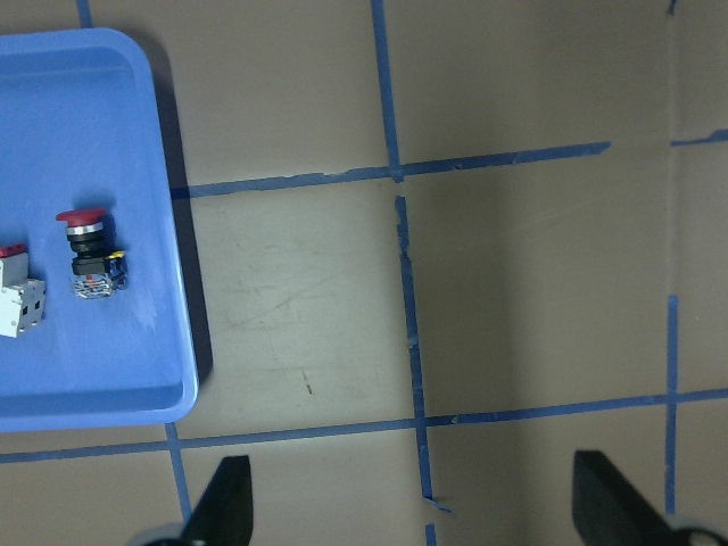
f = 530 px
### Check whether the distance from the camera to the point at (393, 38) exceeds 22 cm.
yes

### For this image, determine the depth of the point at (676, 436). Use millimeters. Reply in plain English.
The range from the camera to the point at (676, 436) is 510 mm.

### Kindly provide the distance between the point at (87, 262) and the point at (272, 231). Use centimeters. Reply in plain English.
The estimated distance from the point at (272, 231) to the point at (87, 262) is 15.5 cm.

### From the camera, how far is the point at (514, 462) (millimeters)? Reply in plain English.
The z-distance from the camera to the point at (514, 462) is 515 mm.

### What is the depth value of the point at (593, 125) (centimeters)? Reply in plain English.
From the lens, the point at (593, 125) is about 44.6 cm away.

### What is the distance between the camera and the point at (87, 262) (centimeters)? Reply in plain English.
The point at (87, 262) sits 44.1 cm from the camera.

